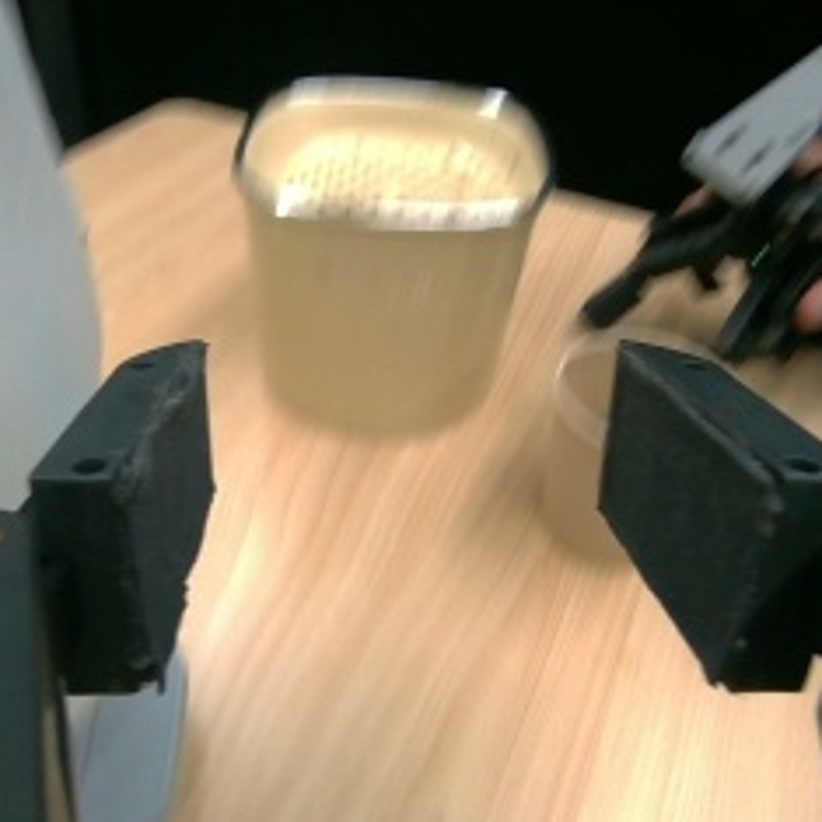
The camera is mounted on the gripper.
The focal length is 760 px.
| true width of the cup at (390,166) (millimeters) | 121 |
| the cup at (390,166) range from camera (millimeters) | 394 |
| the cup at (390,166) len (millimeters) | 195 |
